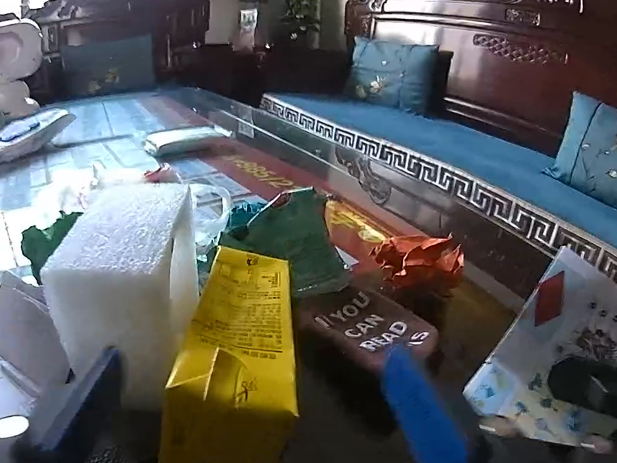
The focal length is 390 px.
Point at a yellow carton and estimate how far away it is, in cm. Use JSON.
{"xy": [232, 367], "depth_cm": 11.0}
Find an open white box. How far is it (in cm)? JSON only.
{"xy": [0, 360], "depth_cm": 16.5}
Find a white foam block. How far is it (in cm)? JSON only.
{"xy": [118, 277], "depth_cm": 12.9}
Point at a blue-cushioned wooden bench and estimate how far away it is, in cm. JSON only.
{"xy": [473, 152], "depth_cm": 96.8}
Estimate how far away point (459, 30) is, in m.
1.23
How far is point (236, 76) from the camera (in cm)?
168.9
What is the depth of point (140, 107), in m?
0.94
